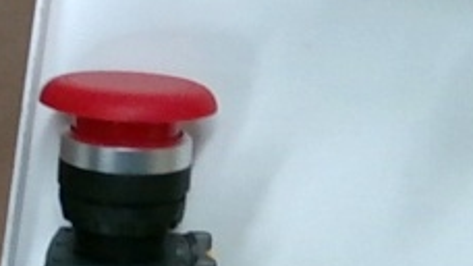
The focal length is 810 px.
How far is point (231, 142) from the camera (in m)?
0.188
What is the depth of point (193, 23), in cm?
18.5
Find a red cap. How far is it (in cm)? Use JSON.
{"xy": [119, 107], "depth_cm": 15.2}
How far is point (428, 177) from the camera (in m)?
0.191
